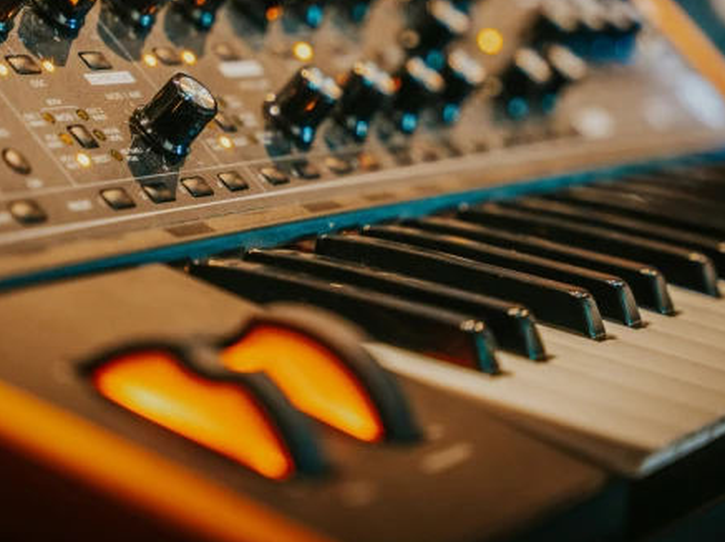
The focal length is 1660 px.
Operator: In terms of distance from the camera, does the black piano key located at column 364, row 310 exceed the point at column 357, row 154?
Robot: no
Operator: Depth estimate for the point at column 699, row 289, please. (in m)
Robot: 0.468 meters.
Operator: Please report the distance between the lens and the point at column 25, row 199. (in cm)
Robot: That's 39.4 centimeters.
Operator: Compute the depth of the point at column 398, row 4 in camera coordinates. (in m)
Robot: Around 0.575 meters.
